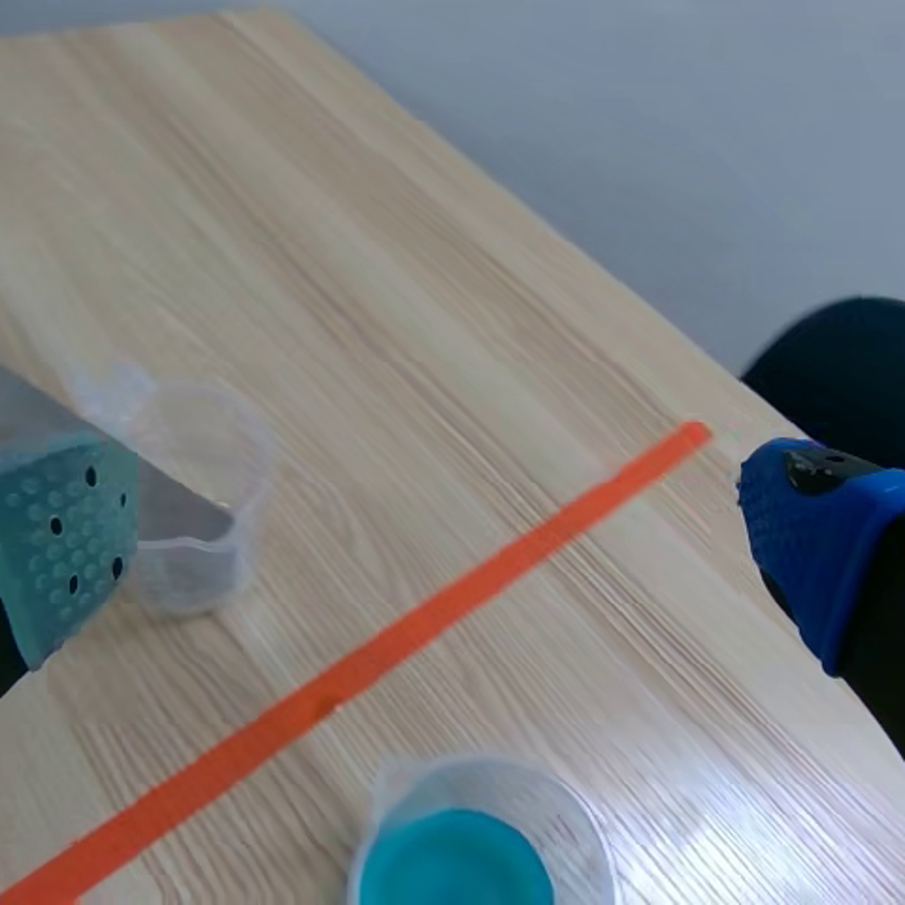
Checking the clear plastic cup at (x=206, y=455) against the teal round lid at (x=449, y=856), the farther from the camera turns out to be the clear plastic cup.
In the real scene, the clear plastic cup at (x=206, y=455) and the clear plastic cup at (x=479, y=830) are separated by 0.227 m, point to point.
